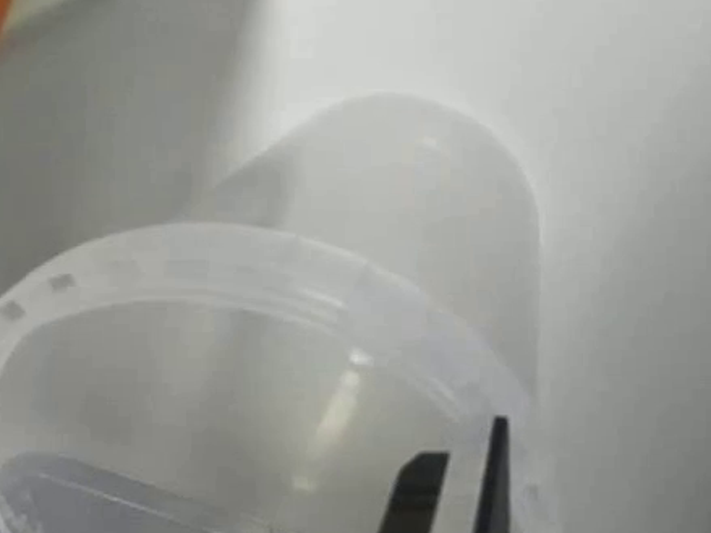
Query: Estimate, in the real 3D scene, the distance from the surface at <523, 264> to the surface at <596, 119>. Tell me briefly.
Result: Looks like 4.1 centimeters.
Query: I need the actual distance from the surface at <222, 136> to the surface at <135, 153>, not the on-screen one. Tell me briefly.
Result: About 2.4 centimeters.
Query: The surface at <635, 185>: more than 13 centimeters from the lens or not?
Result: yes
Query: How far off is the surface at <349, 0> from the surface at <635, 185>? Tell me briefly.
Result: Around 8.2 centimeters, point to point.
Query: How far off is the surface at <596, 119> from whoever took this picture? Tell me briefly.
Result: Maybe 26.8 centimeters.
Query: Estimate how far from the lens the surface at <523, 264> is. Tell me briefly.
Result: The depth is 28.1 centimeters.
